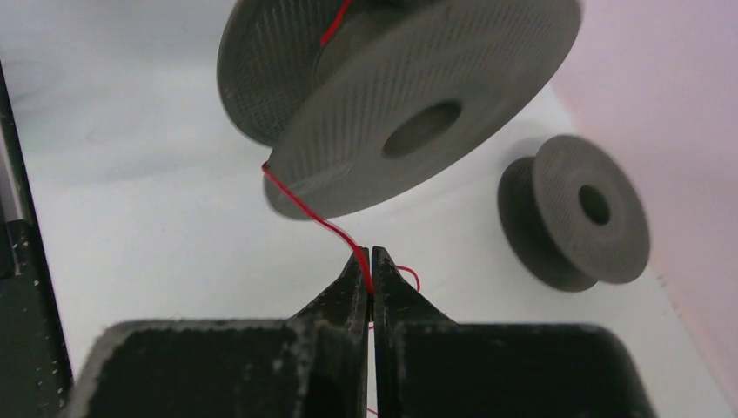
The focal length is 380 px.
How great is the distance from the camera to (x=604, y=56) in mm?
577

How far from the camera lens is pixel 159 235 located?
0.316m

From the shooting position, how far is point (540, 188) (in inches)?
17.03

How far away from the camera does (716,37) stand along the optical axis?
47.2 centimetres

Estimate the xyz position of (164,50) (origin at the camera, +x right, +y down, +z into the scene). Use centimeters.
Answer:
(-21.0, -16.2, 37.5)

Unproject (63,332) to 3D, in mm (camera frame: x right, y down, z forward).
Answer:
(-224, 88, 270)

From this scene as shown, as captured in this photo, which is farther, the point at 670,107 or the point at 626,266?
the point at 670,107

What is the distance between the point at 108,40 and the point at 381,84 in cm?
34.5

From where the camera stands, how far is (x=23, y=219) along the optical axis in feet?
0.926

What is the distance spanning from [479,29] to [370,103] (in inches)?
2.06

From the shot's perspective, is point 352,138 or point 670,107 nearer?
point 352,138

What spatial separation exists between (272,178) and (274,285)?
0.603ft

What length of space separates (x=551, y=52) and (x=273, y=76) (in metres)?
0.148

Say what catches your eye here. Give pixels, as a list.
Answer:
- held spool (418, 113)

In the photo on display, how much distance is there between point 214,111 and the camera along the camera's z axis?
0.374 m

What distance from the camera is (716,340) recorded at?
552mm

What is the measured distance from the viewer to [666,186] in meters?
0.555

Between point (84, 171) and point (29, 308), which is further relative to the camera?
point (84, 171)
